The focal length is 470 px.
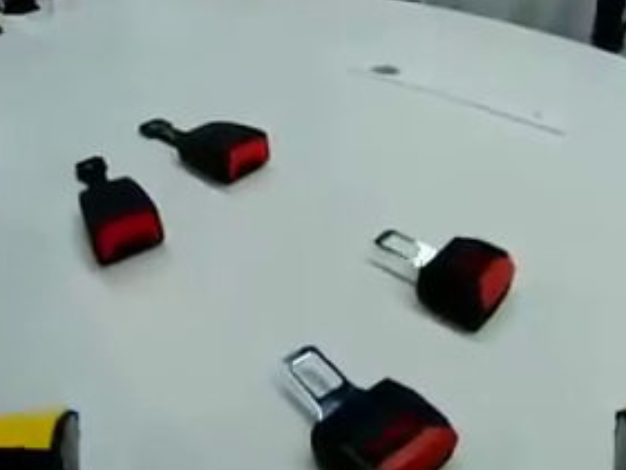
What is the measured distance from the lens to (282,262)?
0.30 metres

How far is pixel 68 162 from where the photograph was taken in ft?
1.31

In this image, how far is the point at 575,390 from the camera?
213mm

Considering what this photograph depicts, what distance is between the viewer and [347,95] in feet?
1.73

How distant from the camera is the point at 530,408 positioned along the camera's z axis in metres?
0.21

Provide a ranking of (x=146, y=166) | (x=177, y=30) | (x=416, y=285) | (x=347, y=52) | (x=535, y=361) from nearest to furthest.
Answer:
(x=535, y=361), (x=416, y=285), (x=146, y=166), (x=347, y=52), (x=177, y=30)

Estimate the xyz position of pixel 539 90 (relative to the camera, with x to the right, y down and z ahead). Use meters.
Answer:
(0.316, -0.198, 0.580)

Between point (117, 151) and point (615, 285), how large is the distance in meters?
0.43

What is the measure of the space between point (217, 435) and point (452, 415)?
4.34 inches

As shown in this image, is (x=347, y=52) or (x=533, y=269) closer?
(x=533, y=269)

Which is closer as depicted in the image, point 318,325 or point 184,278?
point 318,325

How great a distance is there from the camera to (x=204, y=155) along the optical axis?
36.6cm

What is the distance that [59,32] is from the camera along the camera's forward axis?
882 mm

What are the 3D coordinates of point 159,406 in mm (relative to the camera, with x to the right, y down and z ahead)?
(-74, 83, 209)

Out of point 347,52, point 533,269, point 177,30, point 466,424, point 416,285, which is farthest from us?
point 177,30

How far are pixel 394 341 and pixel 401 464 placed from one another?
0.284 ft

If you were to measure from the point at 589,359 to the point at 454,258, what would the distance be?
0.10 m

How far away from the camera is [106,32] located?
2.722 ft

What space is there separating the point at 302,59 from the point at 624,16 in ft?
8.12

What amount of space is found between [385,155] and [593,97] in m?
0.41

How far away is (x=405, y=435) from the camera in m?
0.17

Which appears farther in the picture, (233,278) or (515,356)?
(233,278)

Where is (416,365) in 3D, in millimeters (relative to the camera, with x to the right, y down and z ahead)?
(53, 68, 232)
